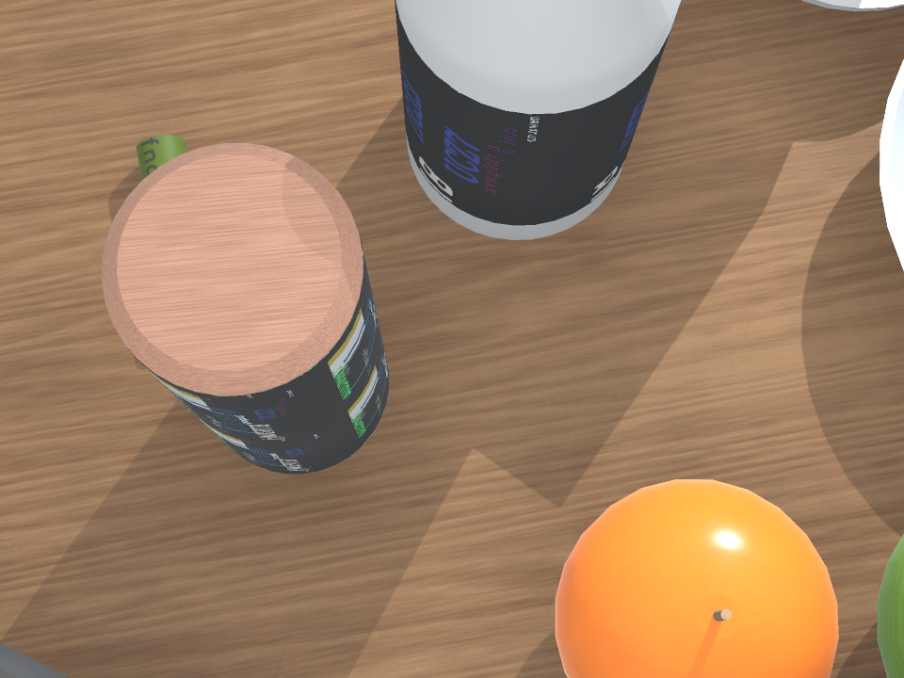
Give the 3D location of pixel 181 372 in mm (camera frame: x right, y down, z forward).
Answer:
(-53, 7, 282)

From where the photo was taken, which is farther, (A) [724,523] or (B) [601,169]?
(B) [601,169]

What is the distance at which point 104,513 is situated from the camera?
40.8 cm

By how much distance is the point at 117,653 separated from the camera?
40.0cm

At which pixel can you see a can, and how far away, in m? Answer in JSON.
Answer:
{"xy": [251, 303], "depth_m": 0.284}

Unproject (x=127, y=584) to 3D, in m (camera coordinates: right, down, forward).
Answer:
(-0.092, 0.069, 0.404)

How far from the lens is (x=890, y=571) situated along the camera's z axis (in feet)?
1.210

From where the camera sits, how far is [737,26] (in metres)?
0.441

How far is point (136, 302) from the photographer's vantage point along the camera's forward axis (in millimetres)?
284

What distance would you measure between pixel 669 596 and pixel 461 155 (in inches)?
4.82

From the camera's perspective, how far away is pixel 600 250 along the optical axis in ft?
1.396

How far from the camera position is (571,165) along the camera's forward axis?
366mm

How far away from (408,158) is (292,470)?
0.335ft

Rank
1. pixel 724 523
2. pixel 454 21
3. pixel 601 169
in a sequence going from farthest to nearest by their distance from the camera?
pixel 601 169
pixel 724 523
pixel 454 21

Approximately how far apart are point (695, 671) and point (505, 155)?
13.3cm

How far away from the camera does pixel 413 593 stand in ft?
1.324

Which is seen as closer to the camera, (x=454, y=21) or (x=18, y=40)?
(x=454, y=21)

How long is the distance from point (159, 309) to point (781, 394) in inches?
8.04
